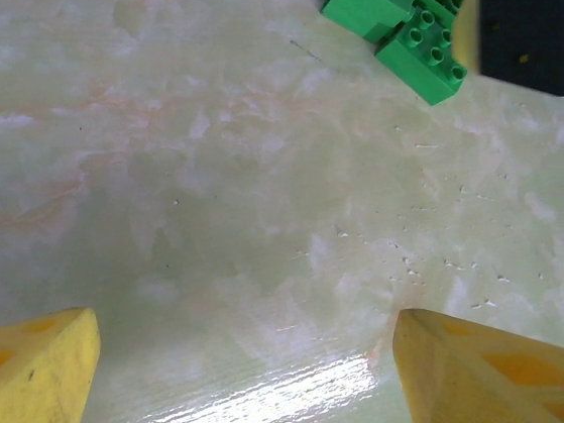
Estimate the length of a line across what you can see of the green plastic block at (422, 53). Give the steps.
Physical size ≈ 4.7 cm
Edge pixels: (399, 31), (459, 87)
Apparent size = √((459 - 399)² + (87 - 31)²) = 82 px
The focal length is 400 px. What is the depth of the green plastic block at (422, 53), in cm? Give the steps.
Distance from the camera = focal length · physical size / apparent size = 400 · 4.7 / 82 = 22.9 cm
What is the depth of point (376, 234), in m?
0.211
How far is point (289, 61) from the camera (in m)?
0.218
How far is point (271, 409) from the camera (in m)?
0.177
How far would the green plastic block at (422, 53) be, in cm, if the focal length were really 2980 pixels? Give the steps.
Distance from the camera = focal length · physical size / apparent size = 2980 · 4.7 / 82 = 170.8 cm
